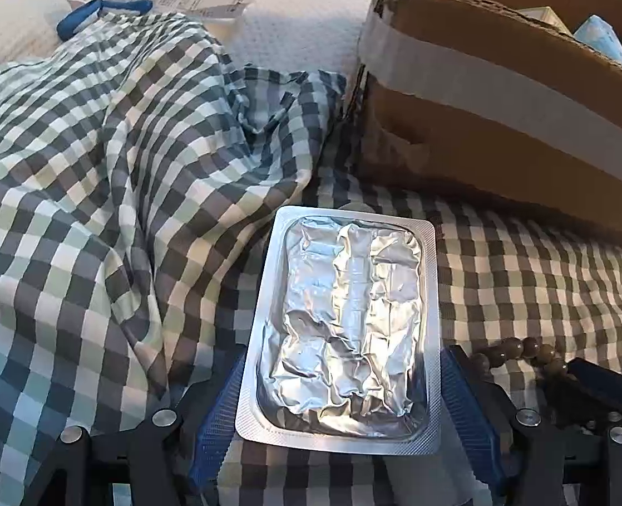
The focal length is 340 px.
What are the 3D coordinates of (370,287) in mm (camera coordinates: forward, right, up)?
(117, 20, -12)

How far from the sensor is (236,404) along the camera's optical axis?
96 millimetres

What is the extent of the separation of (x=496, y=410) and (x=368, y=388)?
0.042 meters

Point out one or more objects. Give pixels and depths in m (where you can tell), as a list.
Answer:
- silver foil blister pack [347, 332]: 0.109 m
- taped cardboard box [524, 115]: 0.118 m
- checked cloth [79, 214]

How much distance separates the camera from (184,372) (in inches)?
4.86

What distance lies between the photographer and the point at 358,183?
20.1 cm

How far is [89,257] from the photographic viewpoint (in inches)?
4.11

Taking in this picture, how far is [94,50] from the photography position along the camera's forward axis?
182mm

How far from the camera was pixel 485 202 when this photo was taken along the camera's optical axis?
0.188m

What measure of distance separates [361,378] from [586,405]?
115mm

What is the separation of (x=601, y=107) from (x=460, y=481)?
0.172 metres

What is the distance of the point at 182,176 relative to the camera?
0.436 ft

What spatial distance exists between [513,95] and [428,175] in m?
0.070

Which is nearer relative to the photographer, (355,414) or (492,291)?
(355,414)

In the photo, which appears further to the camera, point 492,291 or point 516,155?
point 492,291

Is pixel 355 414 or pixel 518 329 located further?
pixel 518 329

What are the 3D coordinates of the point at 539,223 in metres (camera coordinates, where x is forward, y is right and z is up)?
(0.195, 0.154, 0.021)

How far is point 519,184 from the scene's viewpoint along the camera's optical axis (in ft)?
0.529
